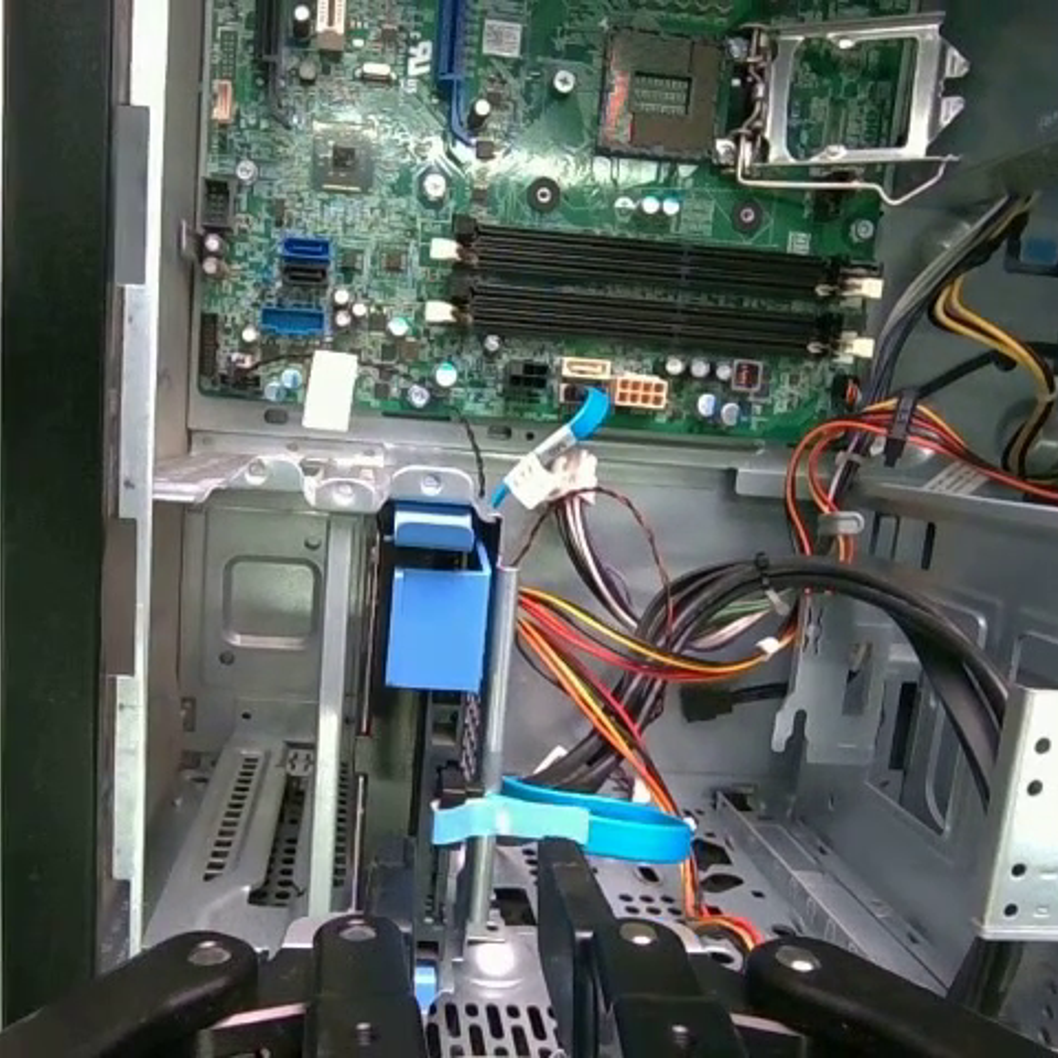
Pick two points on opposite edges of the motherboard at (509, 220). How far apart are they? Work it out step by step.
Real size ≈ 24.5 cm
Endpoints: (199, 220), (878, 220)
Size in pixels = 878 - 199 = 679 px
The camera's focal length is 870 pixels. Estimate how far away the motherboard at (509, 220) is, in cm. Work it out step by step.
Distance from the camera = focal length × real size / size in pixels = 870 × 24.5 / 679 = 31.4 cm
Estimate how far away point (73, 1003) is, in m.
0.091
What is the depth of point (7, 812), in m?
0.171
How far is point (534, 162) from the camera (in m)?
0.309
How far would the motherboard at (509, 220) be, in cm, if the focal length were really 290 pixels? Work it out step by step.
Distance from the camera = focal length × real size / size in pixels = 290 × 24.5 / 679 = 10.5 cm
